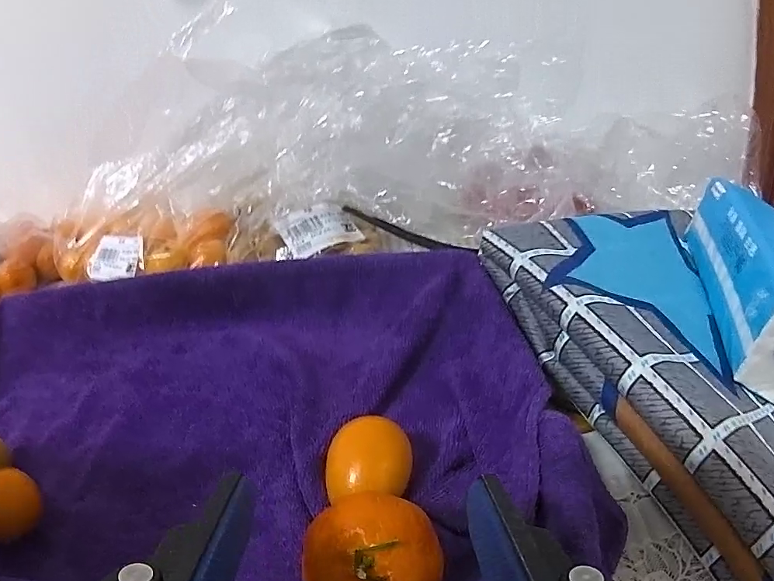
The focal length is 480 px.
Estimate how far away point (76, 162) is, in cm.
37.3
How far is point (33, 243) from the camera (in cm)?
36.2
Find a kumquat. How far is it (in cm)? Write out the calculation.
Pixel: (369, 457)
Edges: (324, 461), (412, 453)
Span in the image = sqrt((412 - 324)**2 + (461 - 453)**2) = 88 px
Physical span ~ 3.2 cm
Distance from the camera = focal length * physical span / span in the image = 480 * 3.2 / 88 = 17.5 cm
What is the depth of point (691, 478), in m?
0.143
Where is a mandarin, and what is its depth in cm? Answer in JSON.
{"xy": [373, 552], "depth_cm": 12.3}
